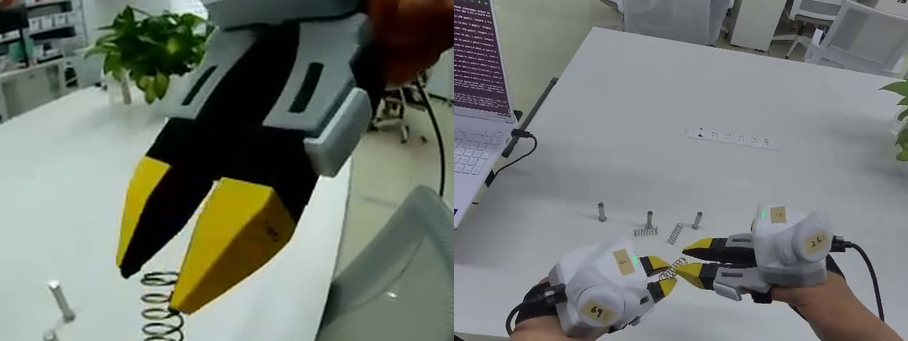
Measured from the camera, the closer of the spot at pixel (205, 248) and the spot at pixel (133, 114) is the spot at pixel (205, 248).
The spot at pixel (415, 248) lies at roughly 264 millimeters from the camera.
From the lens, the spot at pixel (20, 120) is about 1023 millimeters away.
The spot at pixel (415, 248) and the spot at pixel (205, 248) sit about 261 millimeters from each other.
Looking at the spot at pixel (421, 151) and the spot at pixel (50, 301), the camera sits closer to the spot at pixel (50, 301).
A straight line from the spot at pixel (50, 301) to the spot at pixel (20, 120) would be 980 millimeters long.
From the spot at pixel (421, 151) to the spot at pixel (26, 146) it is 3274 millimeters.
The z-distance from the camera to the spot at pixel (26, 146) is 774 millimeters.
